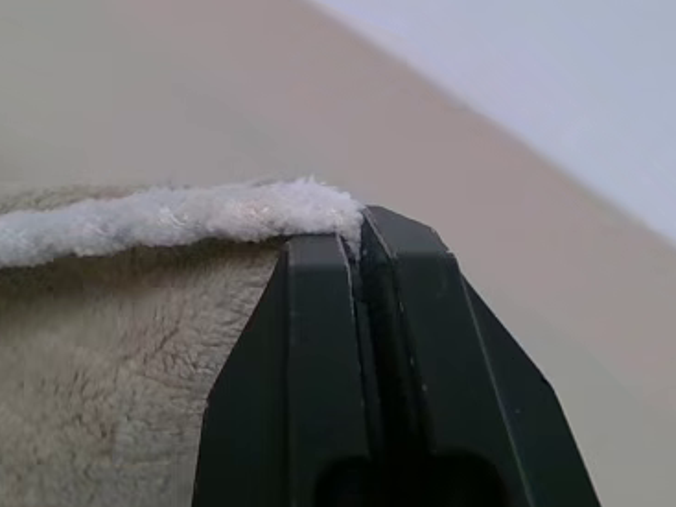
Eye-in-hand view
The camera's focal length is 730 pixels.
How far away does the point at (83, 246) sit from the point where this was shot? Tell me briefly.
From the viewpoint of this photo, the point at (83, 246) is 88 millimetres away.

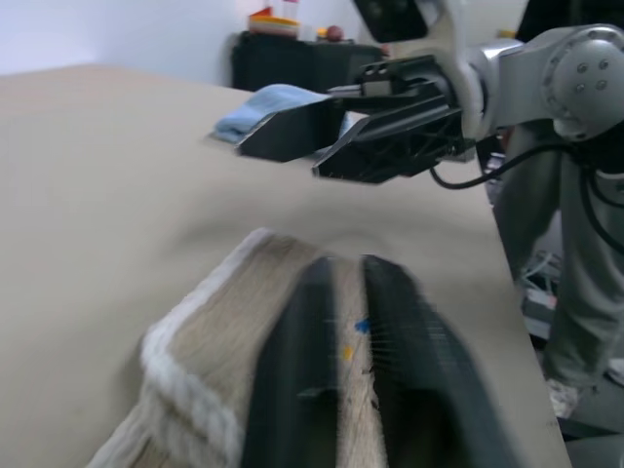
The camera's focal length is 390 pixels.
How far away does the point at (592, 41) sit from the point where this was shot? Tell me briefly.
From the viewpoint of this photo, the point at (592, 41) is 219 millimetres away.

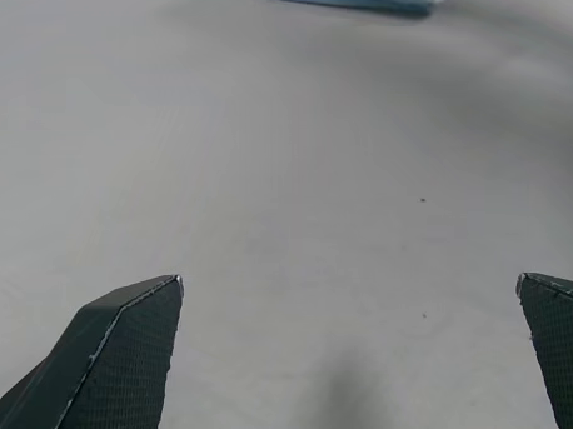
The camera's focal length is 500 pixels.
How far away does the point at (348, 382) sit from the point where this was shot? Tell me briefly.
From the viewpoint of this photo, the point at (348, 382) is 140 millimetres away.

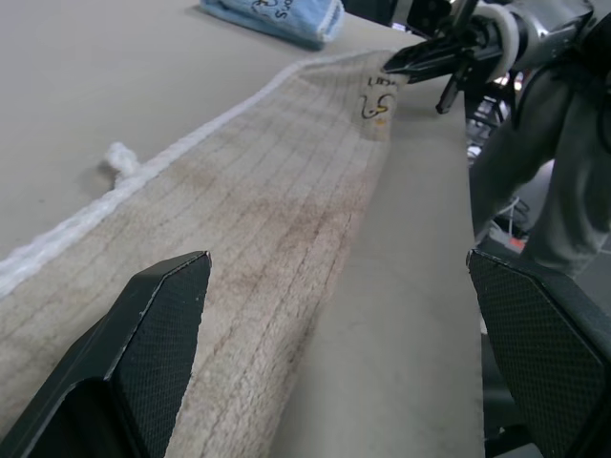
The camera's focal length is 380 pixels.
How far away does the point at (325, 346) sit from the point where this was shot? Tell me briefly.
From the viewpoint of this photo, the point at (325, 346) is 146 millimetres away.

